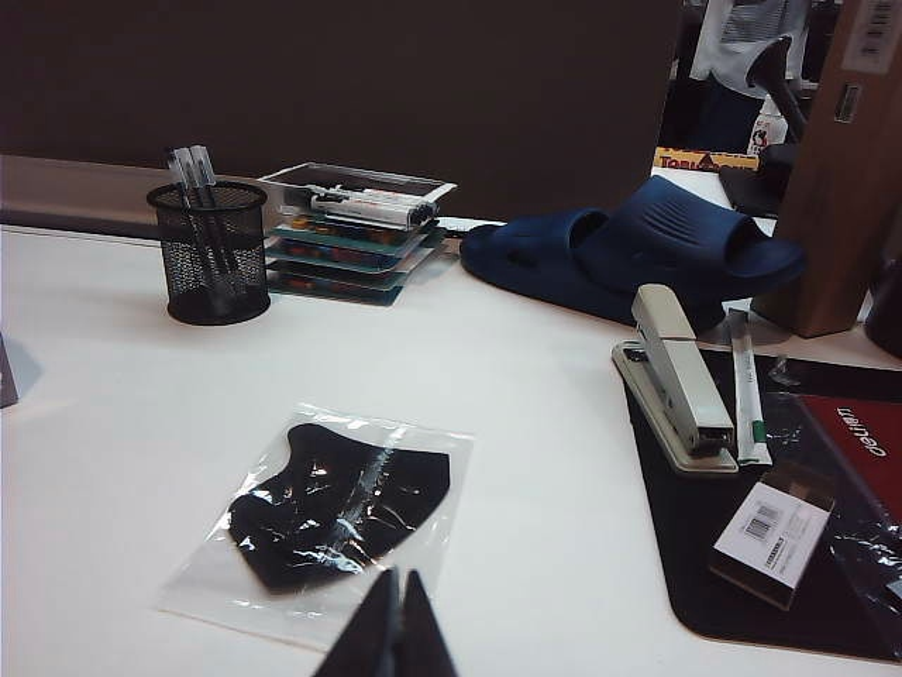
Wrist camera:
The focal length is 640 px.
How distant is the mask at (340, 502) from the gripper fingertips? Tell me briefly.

About 26.4 centimeters from the mask at (340, 502).

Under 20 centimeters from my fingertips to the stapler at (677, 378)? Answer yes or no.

No

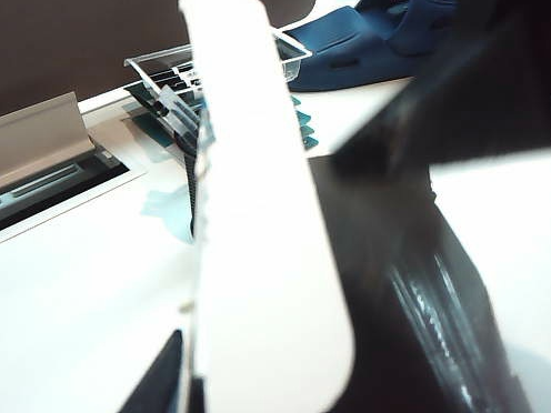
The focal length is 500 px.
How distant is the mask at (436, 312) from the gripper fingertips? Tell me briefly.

About 10.7 centimeters from the mask at (436, 312).

